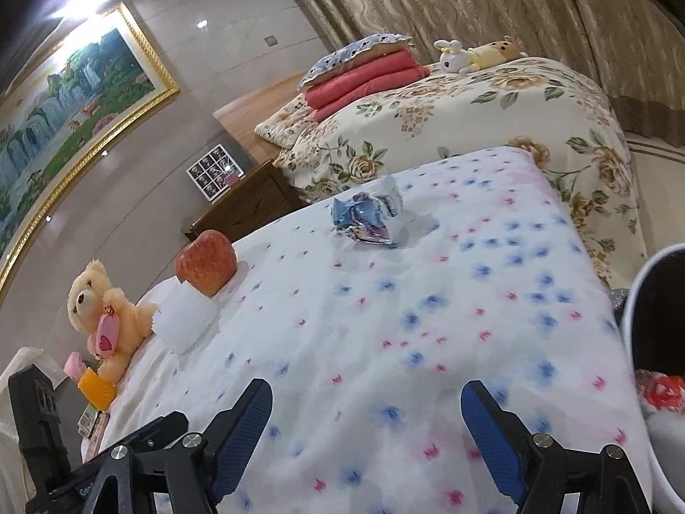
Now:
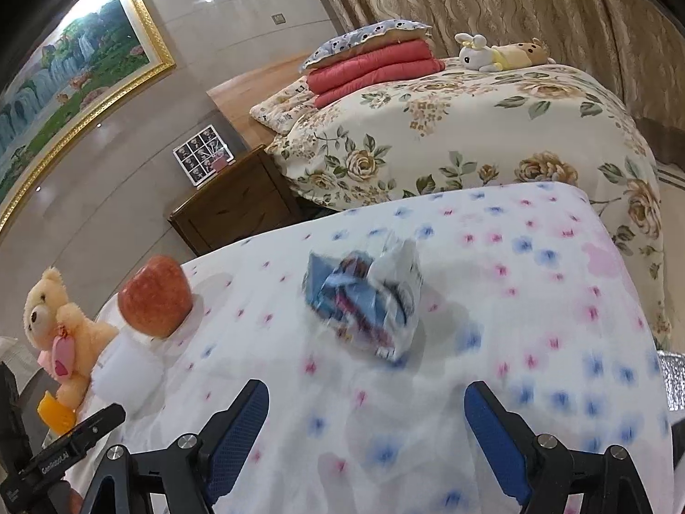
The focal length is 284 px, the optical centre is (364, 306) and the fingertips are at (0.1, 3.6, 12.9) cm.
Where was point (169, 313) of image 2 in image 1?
[221, 270]
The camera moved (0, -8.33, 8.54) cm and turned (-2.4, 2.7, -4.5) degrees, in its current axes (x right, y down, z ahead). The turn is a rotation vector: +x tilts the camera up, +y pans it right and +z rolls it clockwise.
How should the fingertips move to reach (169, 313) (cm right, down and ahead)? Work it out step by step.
Same point in image 1: (221, 270)
Lens distortion: too large to triangulate
Depth: about 24.1 cm
Right of the camera: about -19.9 cm
Down from the camera: about 0.7 cm
Offset = (right, down, depth) - fingertips = (-19.9, 0.7, 24.1) - (0.1, 3.6, 12.9) = (-20.0, -2.9, 11.2) cm
Is that point where the fingertips would close? no
